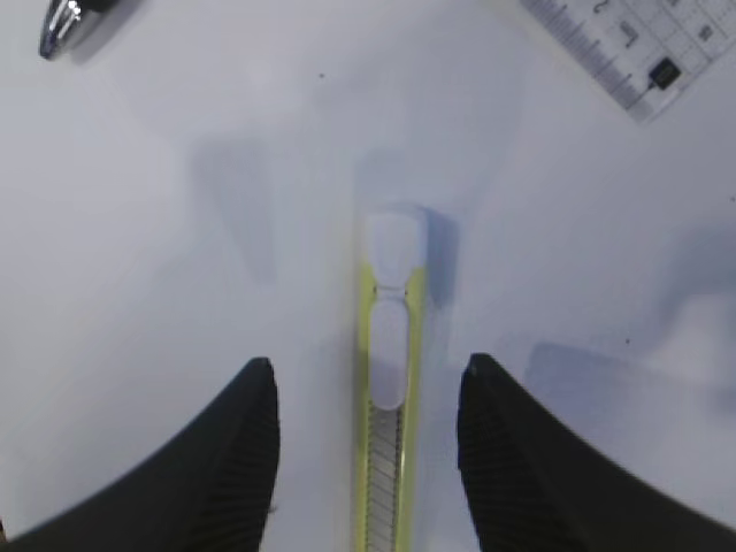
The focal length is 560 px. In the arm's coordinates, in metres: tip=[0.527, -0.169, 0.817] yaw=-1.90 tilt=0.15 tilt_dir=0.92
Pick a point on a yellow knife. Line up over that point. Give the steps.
Yellow knife: at (388, 381)
Spot straight below the gripper: (370, 348)
Error right in the picture ≈ 0.005 m
Error up in the picture ≈ -0.008 m
Picture right, in the arm's axes = (cos(yaw), sin(yaw)) = (cos(-1.90), sin(-1.90)) = (-0.323, -0.946)
Picture up, in the arm's axes = (-sin(yaw), cos(yaw)) = (0.946, -0.323)
Move = error right · picture right + error up · picture up = 0.005 · (-0.323, -0.946) + (-0.008) · (0.946, -0.323) = (-0.009, -0.002) m
Target = tip + move = (0.527, -0.169) + (-0.009, -0.002) = (0.518, -0.171) m
Length of the move = √((-0.009)² + (-0.002)²) = 0.009 m
Lined up to begin with (within 0.02 m)? 0.009 < 0.02, so yes
